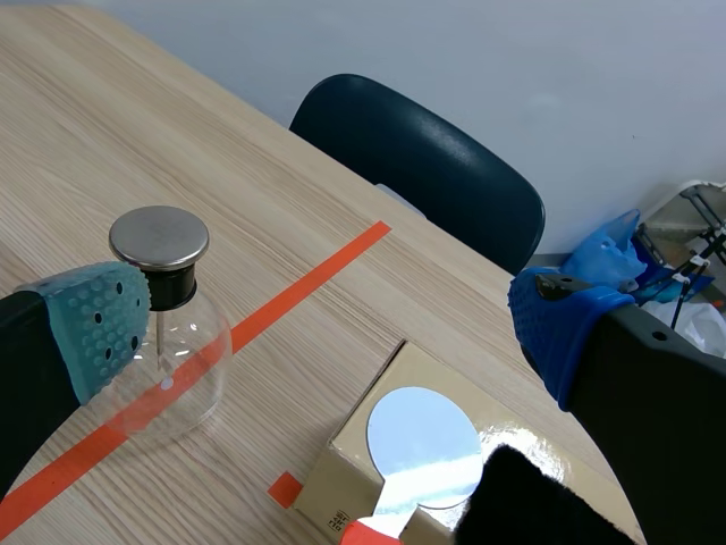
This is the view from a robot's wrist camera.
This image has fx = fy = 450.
I'd like to know which is nearer the camera: the point at column 529, row 41 or the point at column 702, row 89.
Answer: the point at column 529, row 41
From this vantage point, how far off is the point at column 284, row 175?
Answer: approx. 58.6 centimetres
Depth comparison between the point at column 239, row 277 and the point at column 329, row 214: which is farther?
Answer: the point at column 329, row 214
